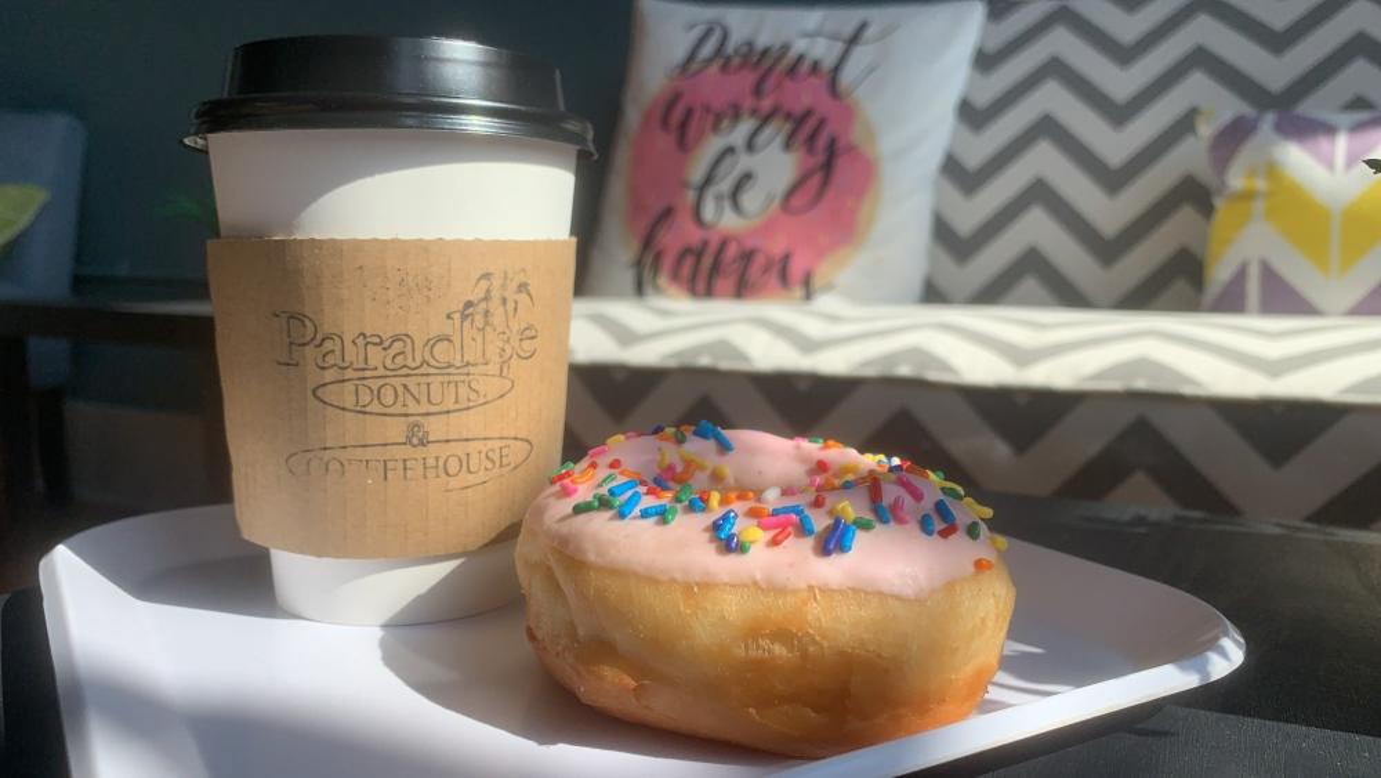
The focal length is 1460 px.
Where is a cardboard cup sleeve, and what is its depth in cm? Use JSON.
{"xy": [390, 389], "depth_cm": 33.9}
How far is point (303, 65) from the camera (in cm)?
32.8
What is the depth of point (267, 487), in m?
0.354
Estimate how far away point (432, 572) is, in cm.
35.9
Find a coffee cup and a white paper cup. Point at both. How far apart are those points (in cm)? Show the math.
Coffee cup: at (388, 206), depth ≈ 33.7 cm
White paper cup: at (391, 185), depth ≈ 33.5 cm
Offset across the image ≈ 0.5 cm
Depth offset = 33.7 − 33.5 = 0.2 cm
Straight-line distance = √(offset across the image² + depth offset²) = √(0.5² + 0.2²) = 0.5 cm
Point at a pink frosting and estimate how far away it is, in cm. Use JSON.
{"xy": [765, 563], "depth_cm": 29.0}
